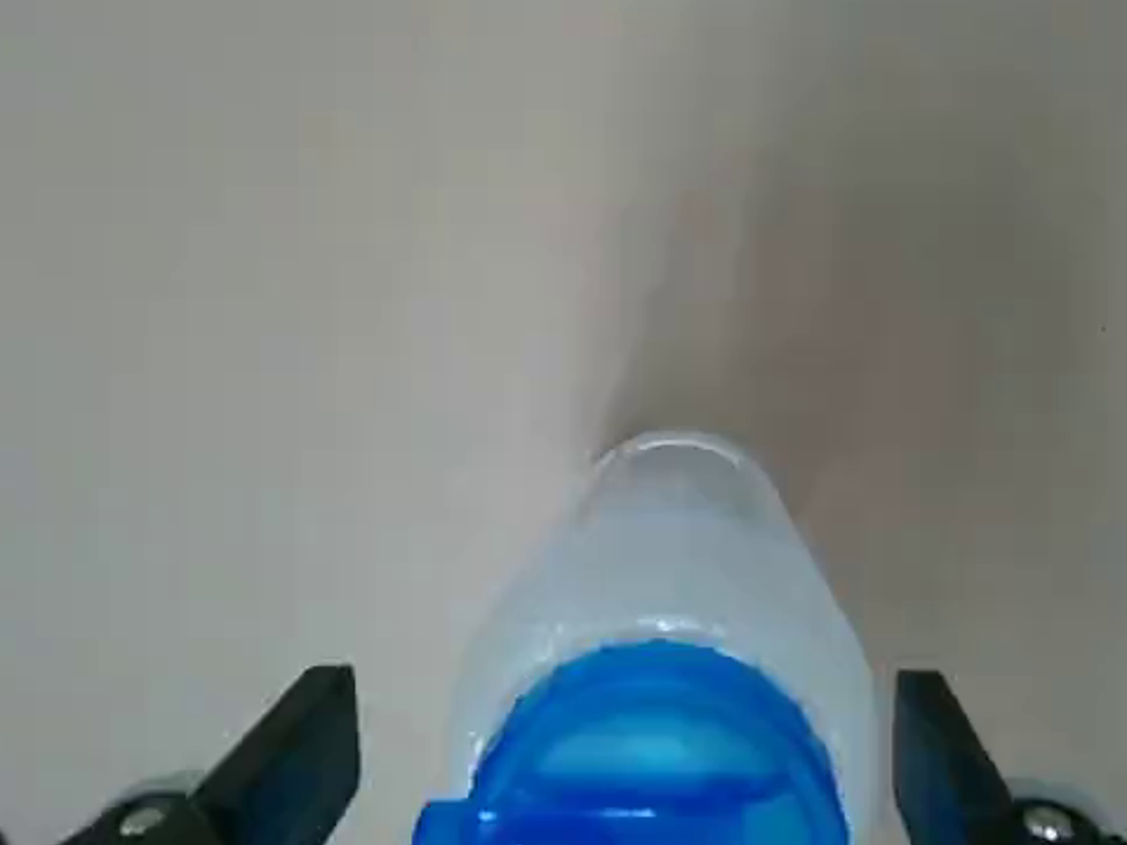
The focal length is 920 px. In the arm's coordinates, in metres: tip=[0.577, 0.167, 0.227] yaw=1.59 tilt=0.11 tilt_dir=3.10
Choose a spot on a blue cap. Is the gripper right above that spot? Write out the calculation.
Blue cap: at (631, 801)
Going straight down, the gripper lands at: (631, 683)
Offset right in the picture ≈ 0.001 m
Offset up in the picture ≈ -0.009 m
Picture right, in the arm's axes = (cos(yaw), sin(yaw)) = (cos(1.59), sin(1.59)) = (-0.019, 1.000)
Picture up, in the arm's axes = (-sin(yaw), cos(yaw)) = (-1.000, -0.019)
Move = offset right × picture right + offset up × picture up = 0.001 × (-0.019, 1.000) + (-0.009) × (-1.000, -0.019) = (0.009, 0.001) m
Target = tip + move = (0.577, 0.167) + (0.009, 0.001) = (0.586, 0.168) m
Length of the move = √(0.009² + 0.001²) = 0.009 m
Lined up (within 0.02 m)? 0.009 < 0.02, so yes
